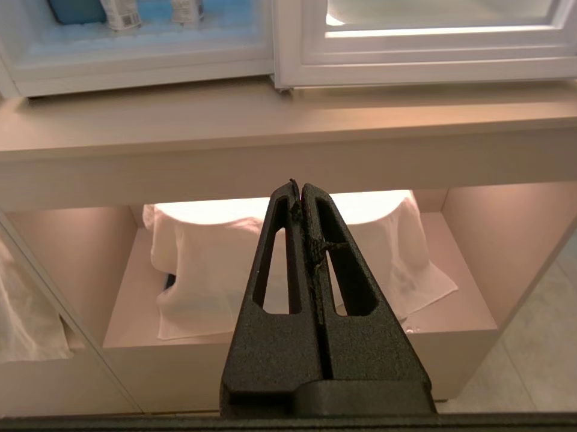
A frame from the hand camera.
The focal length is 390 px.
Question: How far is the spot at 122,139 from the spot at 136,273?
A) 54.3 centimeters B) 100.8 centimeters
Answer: A

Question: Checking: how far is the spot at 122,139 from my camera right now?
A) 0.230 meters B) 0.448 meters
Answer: B

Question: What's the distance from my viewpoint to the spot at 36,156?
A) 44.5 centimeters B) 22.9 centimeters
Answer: A

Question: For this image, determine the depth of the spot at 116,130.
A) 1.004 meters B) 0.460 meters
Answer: B

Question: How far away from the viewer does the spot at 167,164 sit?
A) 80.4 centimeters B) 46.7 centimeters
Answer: B

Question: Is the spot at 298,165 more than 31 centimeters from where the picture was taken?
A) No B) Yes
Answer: B

